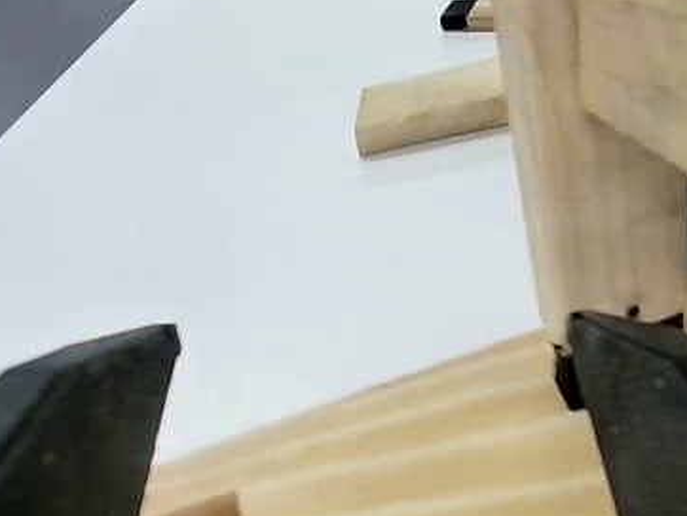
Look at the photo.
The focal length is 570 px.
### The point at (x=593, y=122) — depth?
12.0 centimetres

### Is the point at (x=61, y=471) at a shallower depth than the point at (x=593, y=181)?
Yes

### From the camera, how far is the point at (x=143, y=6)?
61.8 centimetres

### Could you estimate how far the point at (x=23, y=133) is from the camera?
46.0 centimetres

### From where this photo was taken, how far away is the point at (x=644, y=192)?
12.4 centimetres

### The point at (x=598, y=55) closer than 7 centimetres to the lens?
No

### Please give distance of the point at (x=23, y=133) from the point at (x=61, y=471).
47.1 centimetres

